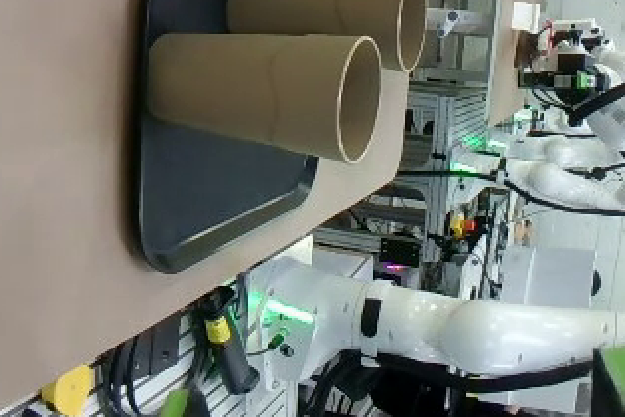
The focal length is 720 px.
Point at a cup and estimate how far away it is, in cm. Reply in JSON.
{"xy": [377, 2], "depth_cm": 54.8}
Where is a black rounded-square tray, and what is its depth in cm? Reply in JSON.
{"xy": [205, 187], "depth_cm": 63.6}
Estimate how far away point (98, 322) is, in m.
0.480
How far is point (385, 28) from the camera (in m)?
0.549
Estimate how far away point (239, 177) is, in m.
0.709
